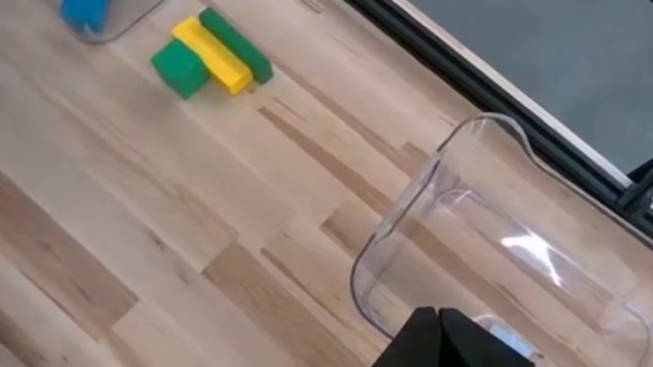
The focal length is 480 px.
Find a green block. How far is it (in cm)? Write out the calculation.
Position in the image: (215, 24)
Edge pixels: (203, 10), (270, 78)
Size in the image = √((270 − 203)² + (78 − 10)²) = 95 px
Physical size ≈ 8.2 cm
Depth = focal length × physical size ÷ size in the image = 480 × 8.2 ÷ 95 = 41.4 cm
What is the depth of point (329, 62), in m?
0.442
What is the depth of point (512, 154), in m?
0.440
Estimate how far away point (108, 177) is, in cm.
39.3
